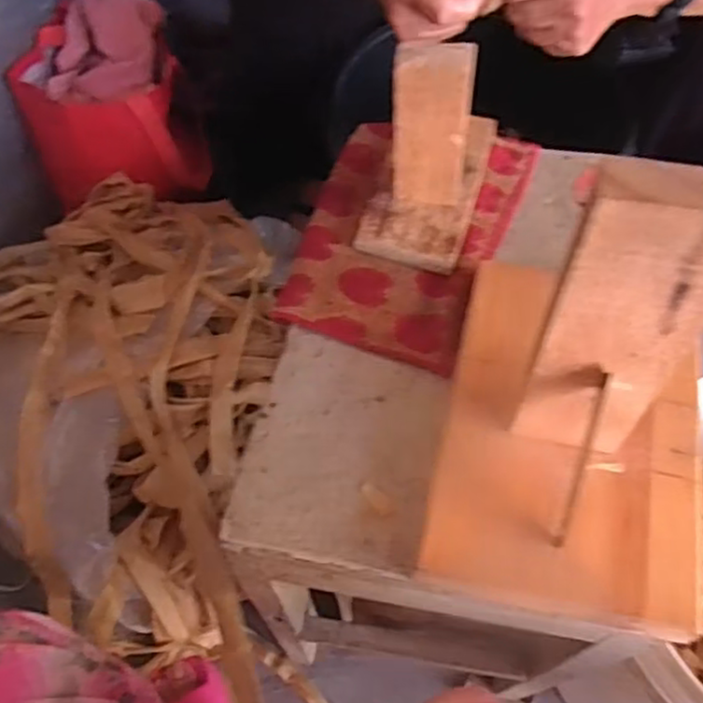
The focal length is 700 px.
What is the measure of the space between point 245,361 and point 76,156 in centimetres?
38.9

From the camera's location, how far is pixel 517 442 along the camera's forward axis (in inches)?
15.21

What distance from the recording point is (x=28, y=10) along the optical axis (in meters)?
0.833

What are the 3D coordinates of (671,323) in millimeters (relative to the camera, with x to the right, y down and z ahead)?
(127, -11, 279)

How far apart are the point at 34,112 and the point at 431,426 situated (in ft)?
2.190

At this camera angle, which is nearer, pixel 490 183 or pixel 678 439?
pixel 678 439

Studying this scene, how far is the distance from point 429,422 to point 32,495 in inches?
14.40

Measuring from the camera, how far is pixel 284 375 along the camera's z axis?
445 mm

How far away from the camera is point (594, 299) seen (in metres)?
0.275

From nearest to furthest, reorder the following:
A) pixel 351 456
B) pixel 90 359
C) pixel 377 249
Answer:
pixel 351 456, pixel 377 249, pixel 90 359

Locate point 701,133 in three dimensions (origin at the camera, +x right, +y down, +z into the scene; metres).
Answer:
(0.323, -0.201, 0.647)

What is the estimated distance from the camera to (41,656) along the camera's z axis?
33.8 cm

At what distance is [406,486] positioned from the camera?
40.6 cm

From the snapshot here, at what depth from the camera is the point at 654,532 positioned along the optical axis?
1.195 feet

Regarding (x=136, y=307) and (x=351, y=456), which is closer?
(x=351, y=456)

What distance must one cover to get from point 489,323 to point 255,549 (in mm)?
196

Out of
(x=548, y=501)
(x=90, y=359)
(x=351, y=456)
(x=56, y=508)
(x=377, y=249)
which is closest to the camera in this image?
(x=548, y=501)

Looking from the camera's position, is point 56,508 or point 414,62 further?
point 56,508

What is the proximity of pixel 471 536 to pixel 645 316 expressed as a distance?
14.9 centimetres

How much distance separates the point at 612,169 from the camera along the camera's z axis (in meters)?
0.238

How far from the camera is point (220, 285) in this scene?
0.685 metres

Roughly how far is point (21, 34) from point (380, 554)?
30.56 inches

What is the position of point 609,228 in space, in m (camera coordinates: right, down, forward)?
(0.090, -0.043, 0.244)
